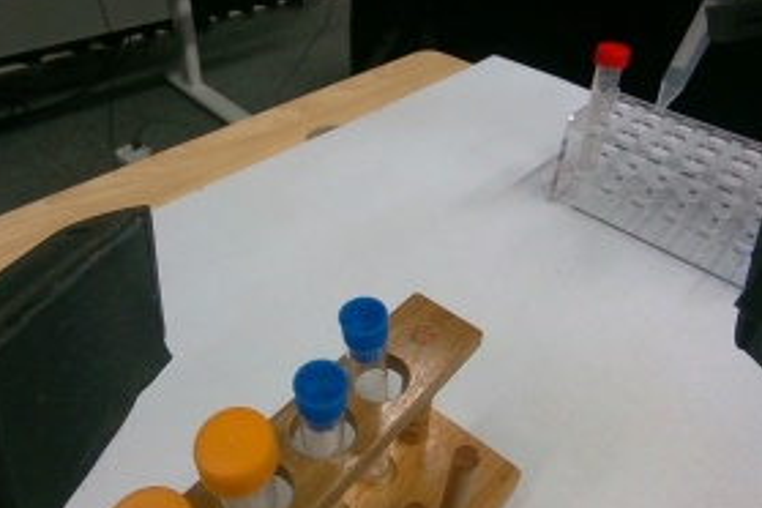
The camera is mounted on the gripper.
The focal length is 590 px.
Input: Give the depth of the orange-capped tube at x=233, y=446 relative to the camera. Use m. No need to be exact. Format: JSON
Output: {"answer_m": 0.15}
Input: What is the depth value of the blue cap at x=323, y=378, in m? No need to be exact. Format: JSON
Output: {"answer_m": 0.18}
Input: check: width of the blue cap at x=323, y=378 < 0.03 m? Format: JSON
Output: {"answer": true}
